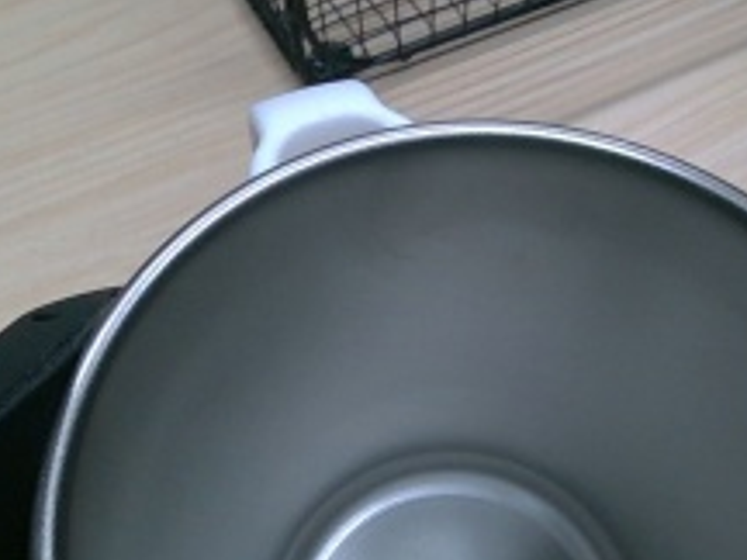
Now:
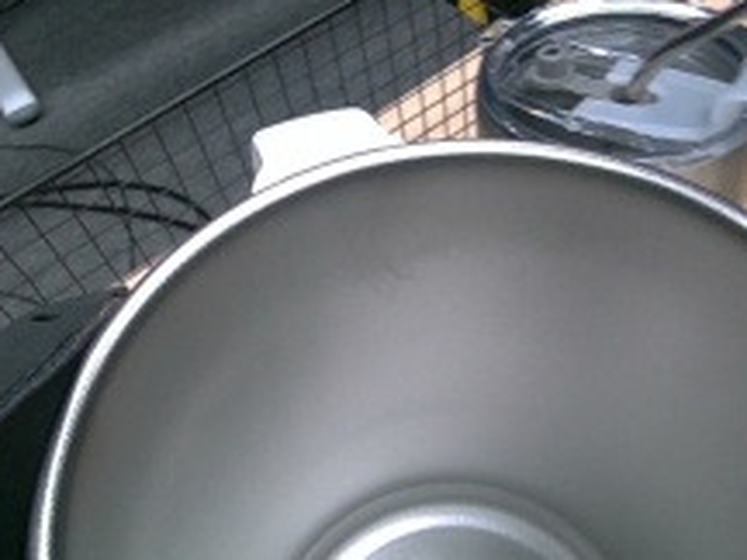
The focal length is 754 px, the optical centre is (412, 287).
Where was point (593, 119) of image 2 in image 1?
out of view
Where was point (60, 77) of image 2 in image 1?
out of view
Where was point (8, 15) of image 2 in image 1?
out of view
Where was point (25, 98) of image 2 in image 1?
out of view
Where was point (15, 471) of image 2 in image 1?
on the gripper
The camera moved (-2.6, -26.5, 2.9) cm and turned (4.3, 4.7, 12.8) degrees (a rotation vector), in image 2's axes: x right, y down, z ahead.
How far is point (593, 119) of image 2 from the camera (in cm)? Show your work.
In image 1: out of view, so can't triangulate
Depth by eye ~ 21.3 cm
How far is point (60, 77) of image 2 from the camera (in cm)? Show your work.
In image 1: out of view, so can't triangulate
Depth by eye ~ 158.5 cm
